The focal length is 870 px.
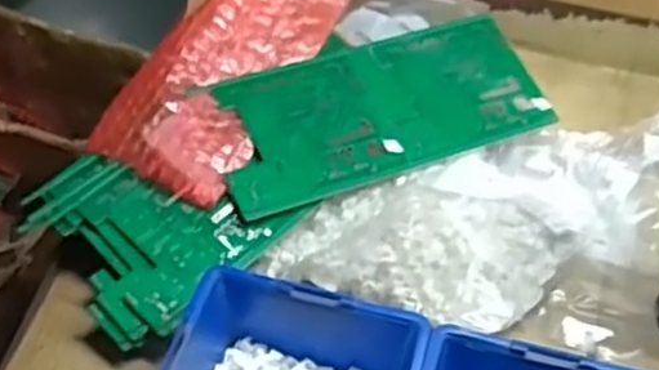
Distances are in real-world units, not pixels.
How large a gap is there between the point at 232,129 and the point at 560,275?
21.2 cm

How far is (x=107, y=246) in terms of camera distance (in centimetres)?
48.8

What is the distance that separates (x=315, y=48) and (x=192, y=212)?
141 millimetres

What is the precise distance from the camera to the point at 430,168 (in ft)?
1.753

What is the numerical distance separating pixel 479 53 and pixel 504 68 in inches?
0.79

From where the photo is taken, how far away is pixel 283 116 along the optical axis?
1.760ft

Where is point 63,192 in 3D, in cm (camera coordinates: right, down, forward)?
(-15.4, 0.5, 50.5)

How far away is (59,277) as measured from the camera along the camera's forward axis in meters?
0.517

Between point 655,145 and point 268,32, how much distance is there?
258 millimetres

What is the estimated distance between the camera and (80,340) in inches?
19.36

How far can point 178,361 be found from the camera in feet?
1.359

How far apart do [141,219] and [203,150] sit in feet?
0.177

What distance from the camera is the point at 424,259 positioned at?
49.5 centimetres

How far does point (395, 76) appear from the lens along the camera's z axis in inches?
22.29

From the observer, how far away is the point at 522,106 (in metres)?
0.570

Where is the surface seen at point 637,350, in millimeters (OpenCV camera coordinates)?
(175, 94, 490)

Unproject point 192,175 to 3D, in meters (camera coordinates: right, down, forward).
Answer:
(-0.078, -0.005, 0.498)

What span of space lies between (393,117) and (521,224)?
10.3cm
